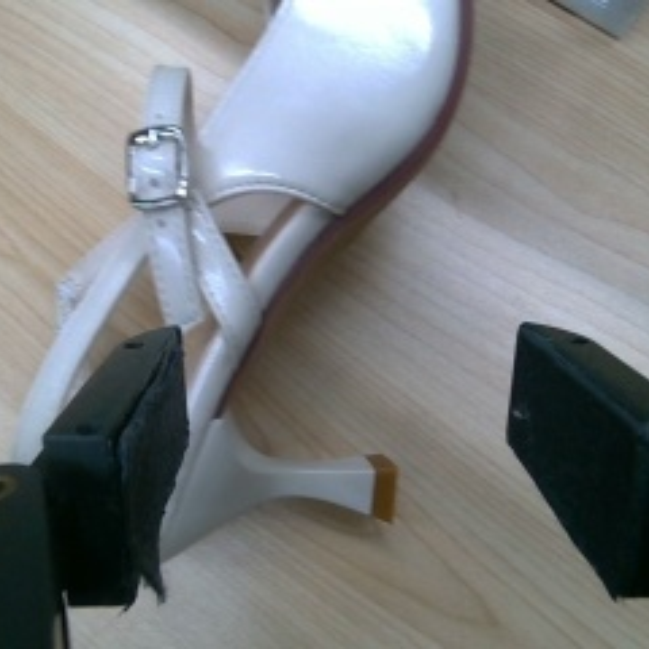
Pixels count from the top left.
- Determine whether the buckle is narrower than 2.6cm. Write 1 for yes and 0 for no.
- 1
